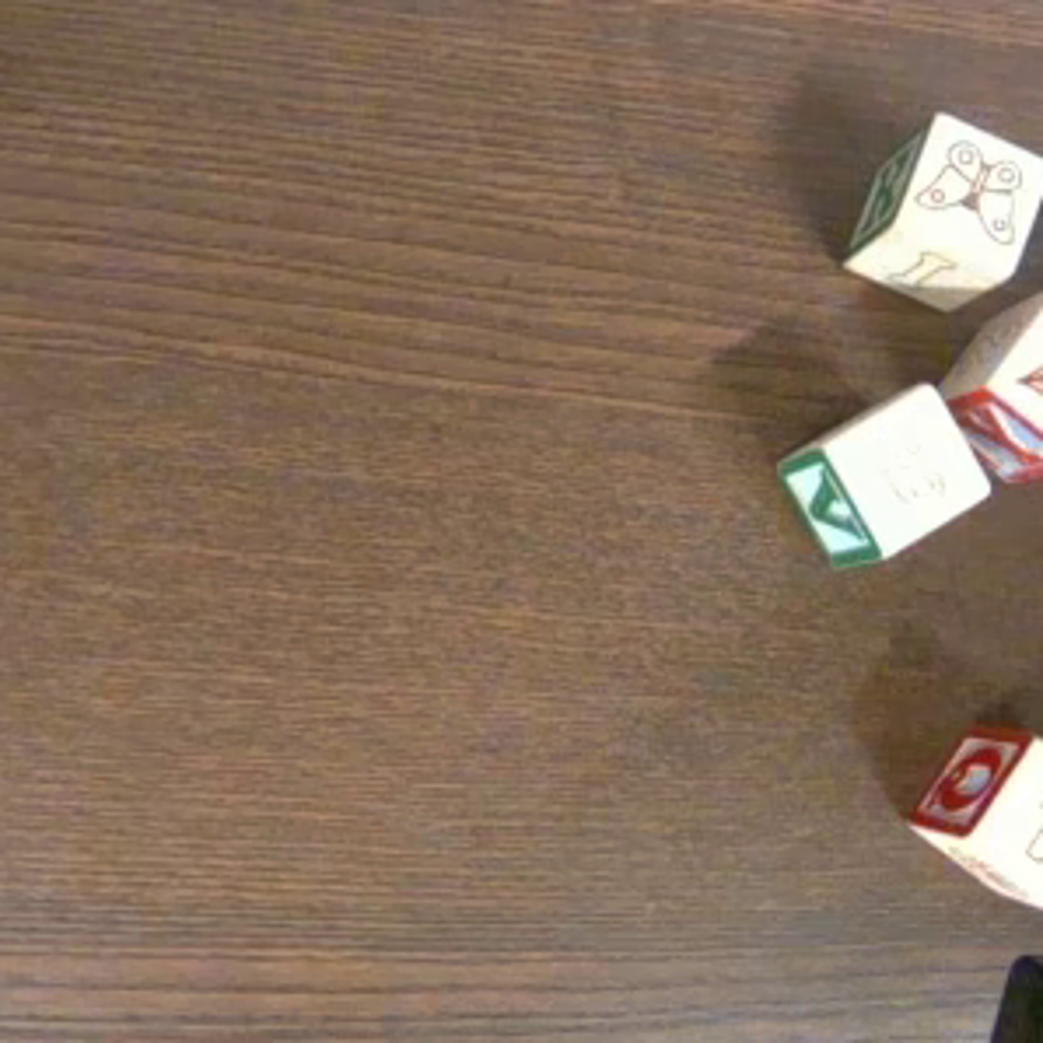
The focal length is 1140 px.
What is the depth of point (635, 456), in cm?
28.2
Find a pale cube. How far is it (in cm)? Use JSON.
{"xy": [1020, 817], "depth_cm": 25.6}
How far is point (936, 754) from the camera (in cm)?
28.6
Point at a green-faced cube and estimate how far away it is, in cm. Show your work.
Location: (887, 481)
Opposite edges: (809, 523), (961, 436)
Apparent size = √((961 - 809)² + (523 - 436)²) = 175 px
True size ≈ 3.8 cm
Depth = focal length · true size / apparent size = 1140 · 3.8 / 175 = 24.8 cm
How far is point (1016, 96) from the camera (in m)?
0.29
